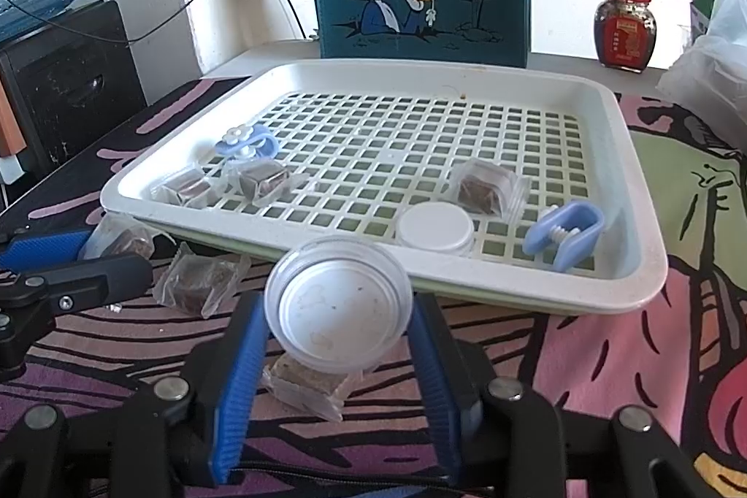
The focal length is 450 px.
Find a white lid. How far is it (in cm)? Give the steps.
Location: (431, 225)
Endpoints: (396, 222), (474, 230)
Apparent span = sqrt((474 - 396)^2 + (230 - 222)^2) = 78 px
Physical span: about 3.9 cm
Depth = focal length * physical span / apparent span = 450 * 3.9 / 78 = 22.5 cm
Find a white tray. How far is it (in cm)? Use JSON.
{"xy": [378, 133], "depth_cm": 33.5}
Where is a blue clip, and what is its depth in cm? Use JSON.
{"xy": [572, 225], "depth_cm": 19.8}
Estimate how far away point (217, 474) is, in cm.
6.6
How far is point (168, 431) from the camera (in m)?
0.067
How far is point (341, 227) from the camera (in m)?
0.243
